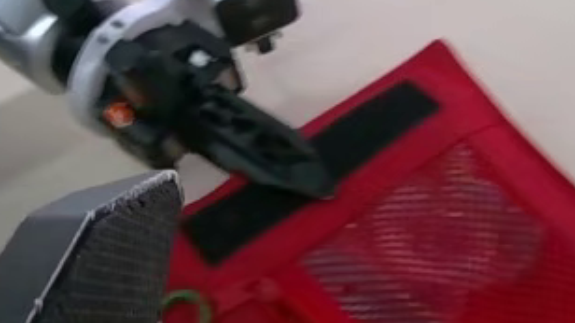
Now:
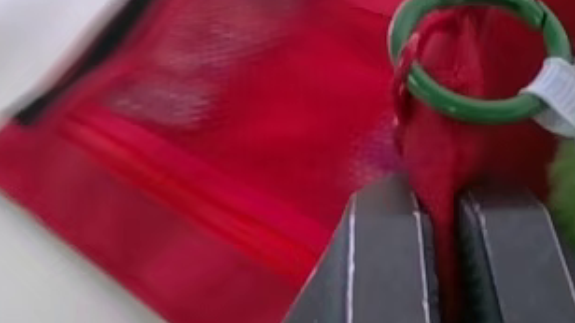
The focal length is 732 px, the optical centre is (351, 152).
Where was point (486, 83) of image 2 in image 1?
moved
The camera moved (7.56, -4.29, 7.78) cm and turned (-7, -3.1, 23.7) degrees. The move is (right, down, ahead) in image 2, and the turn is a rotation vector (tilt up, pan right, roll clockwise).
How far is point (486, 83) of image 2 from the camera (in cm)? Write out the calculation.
Same point in image 1: it moved, so can't triangulate
Depth ~ 9.3 cm
